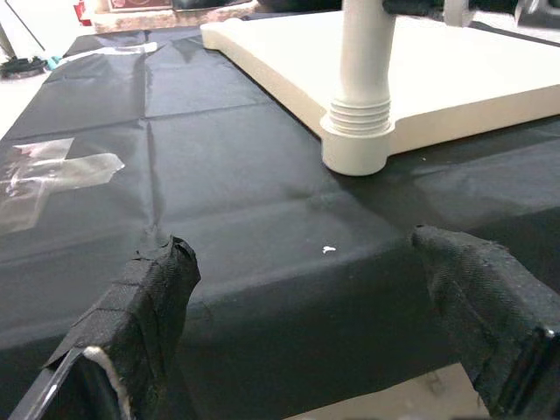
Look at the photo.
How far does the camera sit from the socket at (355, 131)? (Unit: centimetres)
26.3 centimetres
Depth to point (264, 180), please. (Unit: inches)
11.3 inches
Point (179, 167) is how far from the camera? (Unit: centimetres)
30.8 centimetres
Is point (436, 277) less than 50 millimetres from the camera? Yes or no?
no
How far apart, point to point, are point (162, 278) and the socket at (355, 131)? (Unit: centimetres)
21.3 centimetres
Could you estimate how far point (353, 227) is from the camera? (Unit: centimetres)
23.5 centimetres
